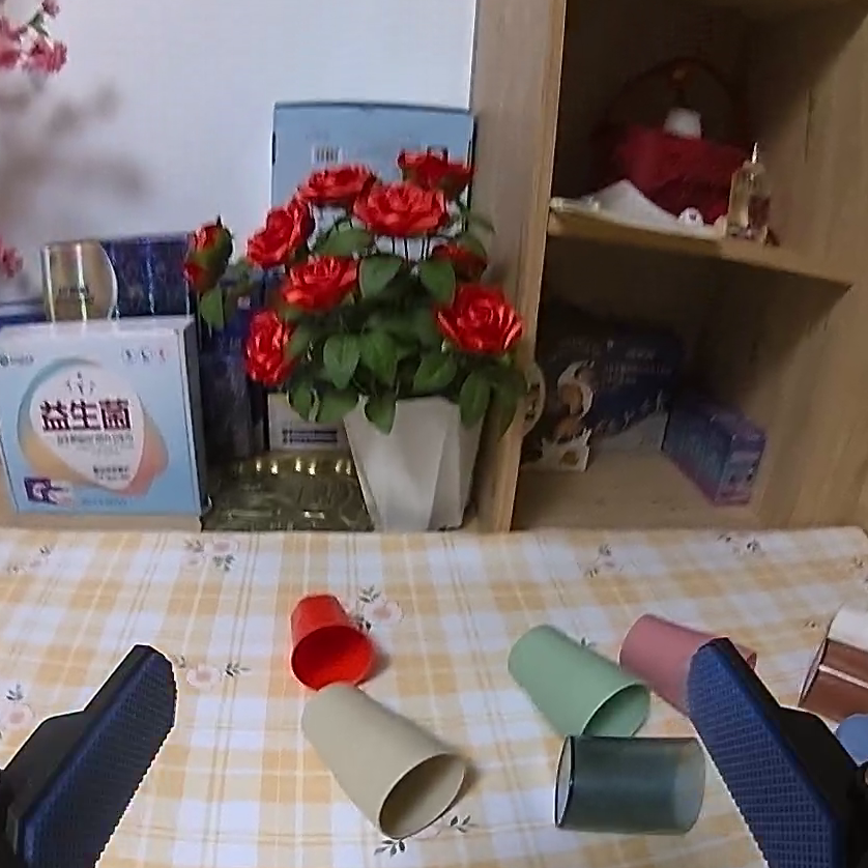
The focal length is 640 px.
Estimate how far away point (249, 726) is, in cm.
44.3
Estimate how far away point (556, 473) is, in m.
0.921
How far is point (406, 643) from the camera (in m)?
0.547
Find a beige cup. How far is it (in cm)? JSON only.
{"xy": [382, 759], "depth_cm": 35.6}
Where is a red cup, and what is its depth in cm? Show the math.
Pixel: (330, 652)
Edge pixels: (293, 642), (370, 642)
Size in the image = 370 - 293 = 77 px
Real size ≈ 6.1 cm
Distance from the camera = focal length · real size / size in the image = 640 · 6.1 / 77 = 50.7 cm
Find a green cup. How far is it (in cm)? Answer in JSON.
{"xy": [573, 684], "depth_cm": 43.1}
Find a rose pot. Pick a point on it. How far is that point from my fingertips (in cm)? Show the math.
Where the fingertips would meet: at (427, 630), depth ≈ 13.1 cm
Rose pot: at (417, 469), depth ≈ 68.5 cm
Ahead = object depth - fingertip depth = 68.5 - 13.1 = 55.4 cm
Right of the fingertips ≈ -1.1 cm
Down from the fingertips ≈ -2.9 cm
Straight-line distance = √(ahead² + right² + down²) = √(55.4² + (-1.1)² + (-2.9)²) = 55.5 cm
